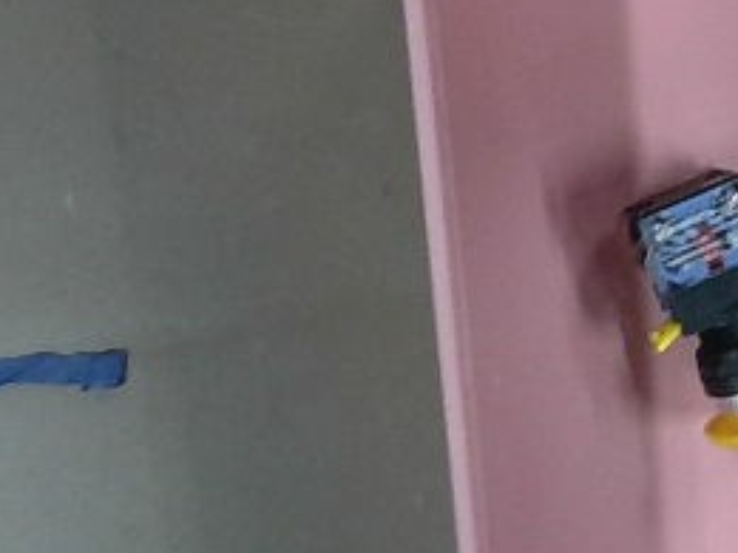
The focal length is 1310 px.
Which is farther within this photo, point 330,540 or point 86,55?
point 330,540

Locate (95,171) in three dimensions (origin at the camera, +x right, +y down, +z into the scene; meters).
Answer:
(-0.079, -0.031, 0.397)

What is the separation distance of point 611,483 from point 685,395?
36mm

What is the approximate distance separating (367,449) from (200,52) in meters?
0.130

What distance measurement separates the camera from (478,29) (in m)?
0.382

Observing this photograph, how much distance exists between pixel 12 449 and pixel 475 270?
14.9cm

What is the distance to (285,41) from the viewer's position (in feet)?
1.271

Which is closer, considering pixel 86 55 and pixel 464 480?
pixel 464 480

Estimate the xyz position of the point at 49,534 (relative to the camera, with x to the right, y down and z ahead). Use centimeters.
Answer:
(-9.6, 7.8, 42.0)

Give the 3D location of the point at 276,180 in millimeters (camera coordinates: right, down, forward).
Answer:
(-27, -29, 396)

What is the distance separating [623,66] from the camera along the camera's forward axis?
38.3 cm

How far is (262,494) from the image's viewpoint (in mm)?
416

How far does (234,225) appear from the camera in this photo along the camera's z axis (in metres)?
0.399

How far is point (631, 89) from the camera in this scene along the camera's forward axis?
38.4 centimetres

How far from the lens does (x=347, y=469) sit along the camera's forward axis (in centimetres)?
41.3

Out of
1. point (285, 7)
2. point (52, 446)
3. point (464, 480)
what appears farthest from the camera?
point (52, 446)

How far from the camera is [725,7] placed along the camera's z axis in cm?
37.9

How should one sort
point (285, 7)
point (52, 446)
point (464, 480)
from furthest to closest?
1. point (52, 446)
2. point (285, 7)
3. point (464, 480)

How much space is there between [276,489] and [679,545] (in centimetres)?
12.8

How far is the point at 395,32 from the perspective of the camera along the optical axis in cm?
38.5

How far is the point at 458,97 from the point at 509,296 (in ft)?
0.204

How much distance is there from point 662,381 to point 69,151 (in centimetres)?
19.1

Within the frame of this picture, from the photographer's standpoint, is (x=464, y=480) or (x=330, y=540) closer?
(x=464, y=480)
